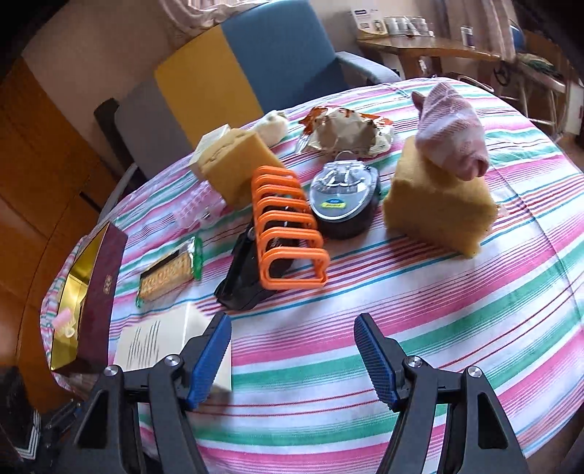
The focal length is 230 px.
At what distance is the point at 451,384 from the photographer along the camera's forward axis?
0.056 meters

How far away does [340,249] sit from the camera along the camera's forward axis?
173 mm

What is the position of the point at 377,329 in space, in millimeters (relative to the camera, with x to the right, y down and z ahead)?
(38, 33, 92)

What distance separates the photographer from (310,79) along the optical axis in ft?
2.211

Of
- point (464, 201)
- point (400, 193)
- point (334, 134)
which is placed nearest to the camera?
point (464, 201)

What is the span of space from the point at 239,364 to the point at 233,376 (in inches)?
0.47

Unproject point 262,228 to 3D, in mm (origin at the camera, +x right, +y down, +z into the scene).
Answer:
(-21, -21, 166)

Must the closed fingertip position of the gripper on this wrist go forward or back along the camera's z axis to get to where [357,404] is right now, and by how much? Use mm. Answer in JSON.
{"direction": "back", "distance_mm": 20}

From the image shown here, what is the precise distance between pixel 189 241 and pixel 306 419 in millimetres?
208

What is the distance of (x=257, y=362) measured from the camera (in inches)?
5.81

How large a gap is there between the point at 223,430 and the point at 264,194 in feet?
0.634

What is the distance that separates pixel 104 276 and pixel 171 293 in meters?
0.172

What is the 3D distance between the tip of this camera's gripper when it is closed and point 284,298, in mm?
40

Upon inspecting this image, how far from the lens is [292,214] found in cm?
16.7

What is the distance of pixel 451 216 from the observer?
11.1 centimetres

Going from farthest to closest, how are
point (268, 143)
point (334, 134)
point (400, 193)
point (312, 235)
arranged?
point (268, 143) > point (334, 134) > point (312, 235) > point (400, 193)

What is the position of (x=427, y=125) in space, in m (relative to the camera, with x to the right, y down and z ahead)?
(0.080, -0.077, 0.097)

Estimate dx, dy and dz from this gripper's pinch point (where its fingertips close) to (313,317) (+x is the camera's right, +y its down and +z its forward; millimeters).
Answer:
(14, 6, 23)

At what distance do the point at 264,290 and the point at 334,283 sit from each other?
5.2 cm

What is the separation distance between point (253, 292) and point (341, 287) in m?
0.064

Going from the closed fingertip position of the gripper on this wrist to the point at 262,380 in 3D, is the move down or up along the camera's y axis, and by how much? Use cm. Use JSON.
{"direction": "down", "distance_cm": 5.0}

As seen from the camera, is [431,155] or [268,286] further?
[268,286]

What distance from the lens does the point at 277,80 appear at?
0.678 meters

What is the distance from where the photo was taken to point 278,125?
0.280 meters

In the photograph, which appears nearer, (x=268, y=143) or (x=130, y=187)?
(x=268, y=143)

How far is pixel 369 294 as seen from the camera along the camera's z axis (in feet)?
0.475
